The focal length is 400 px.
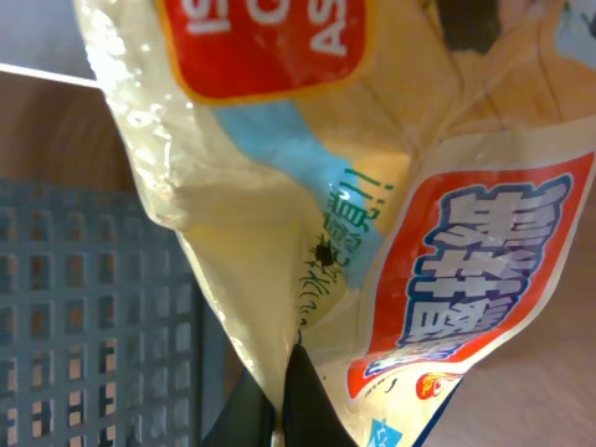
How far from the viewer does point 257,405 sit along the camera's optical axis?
2.59 inches

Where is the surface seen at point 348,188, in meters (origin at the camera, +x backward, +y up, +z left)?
(-0.073, 0.006, -0.009)

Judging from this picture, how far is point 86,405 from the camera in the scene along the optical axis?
302 millimetres

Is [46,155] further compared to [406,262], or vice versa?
[46,155]

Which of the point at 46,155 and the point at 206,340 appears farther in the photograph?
the point at 46,155

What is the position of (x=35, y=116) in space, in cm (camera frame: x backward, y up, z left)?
(-62.6, 17.2, 42.1)

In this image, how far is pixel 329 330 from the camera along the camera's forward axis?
9.5 centimetres

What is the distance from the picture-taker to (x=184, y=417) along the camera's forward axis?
14.48 inches

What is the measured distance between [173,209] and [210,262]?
0.012 meters

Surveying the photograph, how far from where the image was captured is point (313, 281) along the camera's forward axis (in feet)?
0.278

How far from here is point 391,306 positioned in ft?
0.308

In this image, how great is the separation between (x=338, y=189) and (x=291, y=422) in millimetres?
40

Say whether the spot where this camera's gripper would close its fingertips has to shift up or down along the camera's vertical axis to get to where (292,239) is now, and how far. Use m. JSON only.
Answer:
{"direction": "up", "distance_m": 0.031}

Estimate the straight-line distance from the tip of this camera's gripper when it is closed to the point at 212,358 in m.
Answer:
0.327

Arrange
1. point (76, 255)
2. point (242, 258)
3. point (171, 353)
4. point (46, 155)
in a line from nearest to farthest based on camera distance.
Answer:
point (242, 258) < point (76, 255) < point (171, 353) < point (46, 155)

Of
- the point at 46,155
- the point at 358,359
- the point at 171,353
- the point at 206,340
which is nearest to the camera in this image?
the point at 358,359

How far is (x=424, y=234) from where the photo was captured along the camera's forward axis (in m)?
0.080

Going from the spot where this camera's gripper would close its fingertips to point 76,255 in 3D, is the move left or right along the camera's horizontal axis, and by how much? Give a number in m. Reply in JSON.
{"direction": "left", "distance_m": 0.162}

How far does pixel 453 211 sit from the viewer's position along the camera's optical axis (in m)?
0.078

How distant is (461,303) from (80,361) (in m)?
0.299

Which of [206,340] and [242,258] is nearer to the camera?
[242,258]

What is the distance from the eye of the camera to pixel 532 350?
7.45 inches

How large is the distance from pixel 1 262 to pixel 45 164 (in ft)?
1.482

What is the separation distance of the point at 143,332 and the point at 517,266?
1.026 feet

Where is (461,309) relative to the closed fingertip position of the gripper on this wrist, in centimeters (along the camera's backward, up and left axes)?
(-0.1, 1.3, -4.3)

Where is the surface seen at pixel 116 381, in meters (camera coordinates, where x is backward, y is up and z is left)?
(-0.319, -0.128, 0.147)

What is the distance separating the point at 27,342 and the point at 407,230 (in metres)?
0.295
